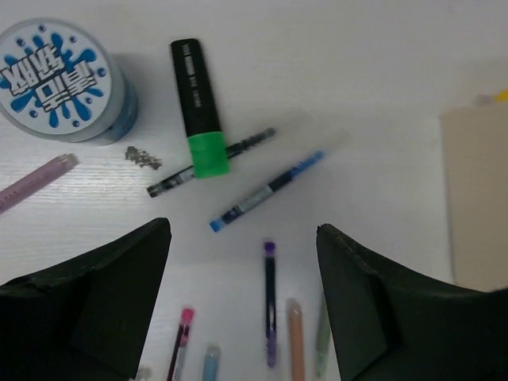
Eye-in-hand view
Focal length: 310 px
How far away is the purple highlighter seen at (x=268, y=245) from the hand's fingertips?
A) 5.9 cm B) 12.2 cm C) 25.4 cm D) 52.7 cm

B) 12.2 cm

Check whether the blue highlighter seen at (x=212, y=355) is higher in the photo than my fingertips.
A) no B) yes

A) no

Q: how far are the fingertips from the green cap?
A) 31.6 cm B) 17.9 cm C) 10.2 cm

C) 10.2 cm

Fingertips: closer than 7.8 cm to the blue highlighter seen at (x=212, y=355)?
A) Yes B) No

B) No

